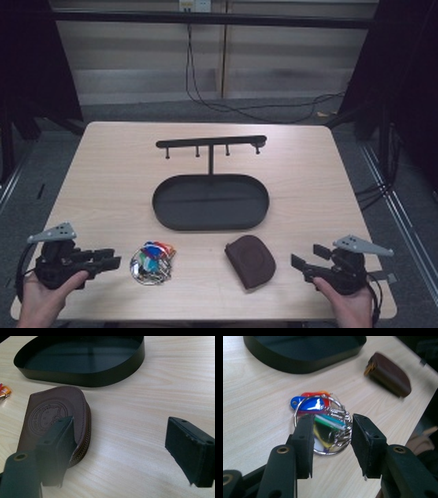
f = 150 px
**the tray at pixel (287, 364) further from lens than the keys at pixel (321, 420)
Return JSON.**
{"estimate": true}

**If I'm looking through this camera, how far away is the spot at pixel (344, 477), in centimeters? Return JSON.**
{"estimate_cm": 18.1}

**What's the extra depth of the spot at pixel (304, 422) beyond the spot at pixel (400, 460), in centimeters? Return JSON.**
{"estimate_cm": 2.8}

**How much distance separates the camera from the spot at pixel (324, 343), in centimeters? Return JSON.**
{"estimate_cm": 32.1}

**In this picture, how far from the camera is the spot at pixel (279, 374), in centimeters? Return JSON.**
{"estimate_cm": 22.1}

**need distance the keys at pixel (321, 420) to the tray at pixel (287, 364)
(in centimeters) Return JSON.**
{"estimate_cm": 10.4}

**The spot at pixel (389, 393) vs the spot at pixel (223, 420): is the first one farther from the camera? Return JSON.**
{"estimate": true}

